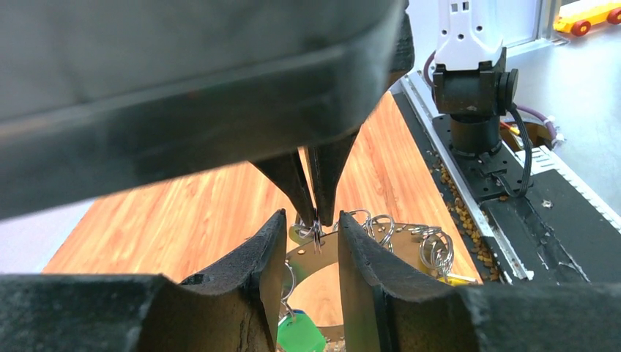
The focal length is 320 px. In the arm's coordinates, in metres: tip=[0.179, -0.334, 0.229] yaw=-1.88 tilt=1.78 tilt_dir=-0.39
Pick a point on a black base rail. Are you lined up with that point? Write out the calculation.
Black base rail: pixel (505, 176)
Where the gripper would land if it went straight down: (313, 216)
Gap right in the image ≈ 0.181 m
Gap up in the image ≈ 0.209 m
Image right, in the arm's axes = (cos(yaw), sin(yaw)) = (cos(-1.88), sin(-1.88)) = (-0.304, -0.953)
Image up, in the arm's axes = (-sin(yaw), cos(yaw)) = (0.953, -0.304)
Move = gap right · image right + gap up · image up = 0.181 · (-0.304, -0.953) + 0.209 · (0.953, -0.304) = (0.144, -0.236) m
Target = tip + move = (0.179, -0.334) + (0.144, -0.236) = (0.323, -0.570) m
Length of the move = √(0.144² + (-0.236)²) = 0.276 m
Lined up (within 0.02 m)? 0.276 ≥ 0.02, so no
